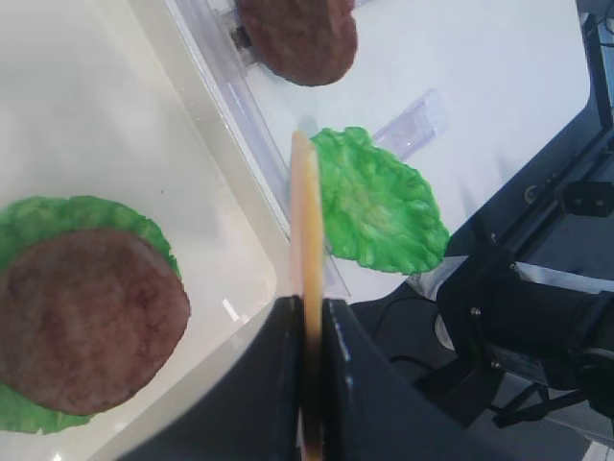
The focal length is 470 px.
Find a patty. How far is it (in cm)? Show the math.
Position in the image: (94, 304)
Edges: (94, 230), (94, 413)
Size in pixels = 413 - 230 = 183 px
Real size ≈ 9.0 cm
Distance = focal length · real size / size in pixels = 470 · 9.0 / 183 = 23.1 cm
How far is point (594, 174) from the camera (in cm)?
182.8
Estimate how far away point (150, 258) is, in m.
0.23
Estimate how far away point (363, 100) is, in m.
0.36
